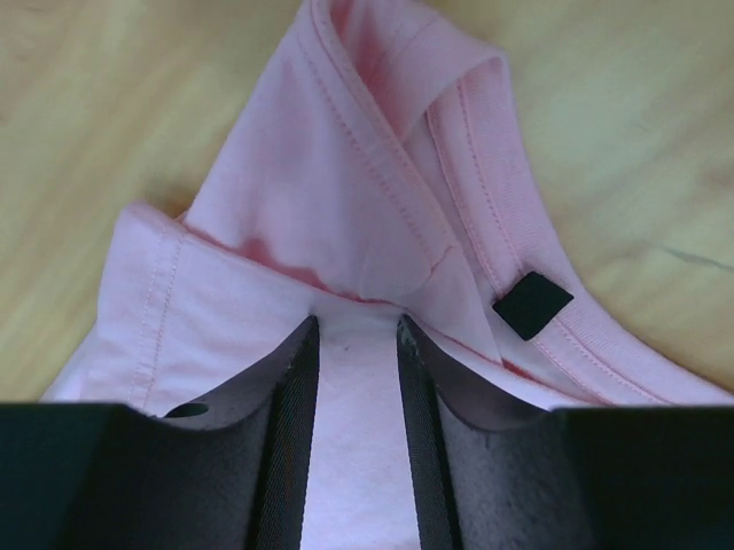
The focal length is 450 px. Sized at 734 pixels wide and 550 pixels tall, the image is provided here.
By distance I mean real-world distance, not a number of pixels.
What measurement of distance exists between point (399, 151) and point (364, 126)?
0.012m

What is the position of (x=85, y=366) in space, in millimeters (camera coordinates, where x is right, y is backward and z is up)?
(-113, -179, -38)

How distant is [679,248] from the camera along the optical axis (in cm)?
12.4

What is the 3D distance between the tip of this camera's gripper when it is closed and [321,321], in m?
0.014

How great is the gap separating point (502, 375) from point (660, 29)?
0.105 m

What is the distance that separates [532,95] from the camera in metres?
0.117

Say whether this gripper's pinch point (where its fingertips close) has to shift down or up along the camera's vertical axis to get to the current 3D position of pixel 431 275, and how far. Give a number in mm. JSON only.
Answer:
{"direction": "up", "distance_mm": 20}

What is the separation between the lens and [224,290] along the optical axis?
153 mm

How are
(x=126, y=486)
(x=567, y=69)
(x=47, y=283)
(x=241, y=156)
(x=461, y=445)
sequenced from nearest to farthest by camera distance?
(x=126, y=486) < (x=461, y=445) < (x=567, y=69) < (x=241, y=156) < (x=47, y=283)

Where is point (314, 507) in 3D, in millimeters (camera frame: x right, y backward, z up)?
(-20, -187, -100)

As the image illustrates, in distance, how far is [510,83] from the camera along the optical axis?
116 millimetres

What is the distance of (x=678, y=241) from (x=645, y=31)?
0.185 ft

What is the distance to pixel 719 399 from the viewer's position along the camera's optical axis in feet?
0.451

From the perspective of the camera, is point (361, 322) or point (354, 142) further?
point (361, 322)

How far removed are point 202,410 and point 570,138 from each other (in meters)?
0.112

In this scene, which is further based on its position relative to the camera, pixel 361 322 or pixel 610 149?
pixel 361 322

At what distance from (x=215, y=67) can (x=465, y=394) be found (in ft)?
0.374

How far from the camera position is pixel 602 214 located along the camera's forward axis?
0.409 feet

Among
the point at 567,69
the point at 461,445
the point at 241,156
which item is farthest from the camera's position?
the point at 241,156

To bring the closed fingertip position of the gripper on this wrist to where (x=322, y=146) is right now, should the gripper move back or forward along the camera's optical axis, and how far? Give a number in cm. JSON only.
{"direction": "back", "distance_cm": 1.9}

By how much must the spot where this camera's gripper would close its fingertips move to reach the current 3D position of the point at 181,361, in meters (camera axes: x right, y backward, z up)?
(-0.068, -0.020, -0.014)

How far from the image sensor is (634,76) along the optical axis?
111 mm

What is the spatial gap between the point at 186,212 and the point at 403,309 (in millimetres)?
79

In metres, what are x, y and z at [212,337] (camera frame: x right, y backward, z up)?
(-0.055, -0.163, -0.024)

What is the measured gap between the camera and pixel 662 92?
0.364 feet

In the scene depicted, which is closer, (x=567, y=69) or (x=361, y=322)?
(x=567, y=69)

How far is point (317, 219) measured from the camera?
0.140m
